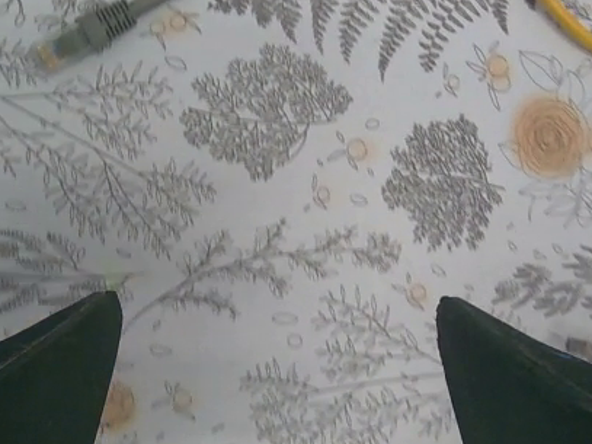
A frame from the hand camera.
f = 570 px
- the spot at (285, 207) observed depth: 0.254 meters
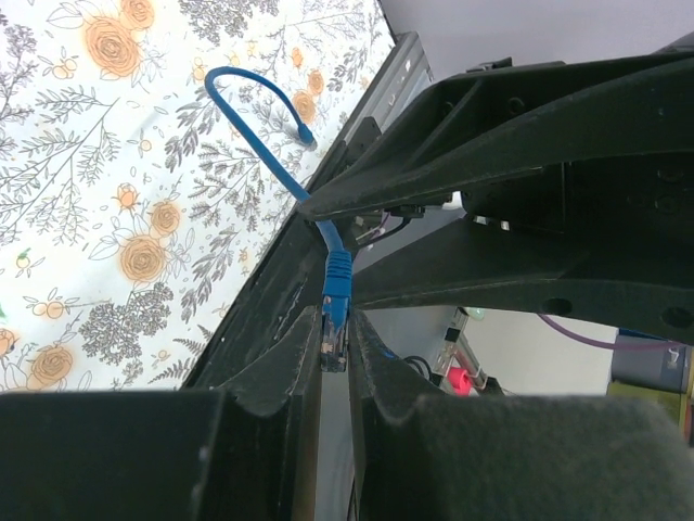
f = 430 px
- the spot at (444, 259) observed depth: 0.165 meters
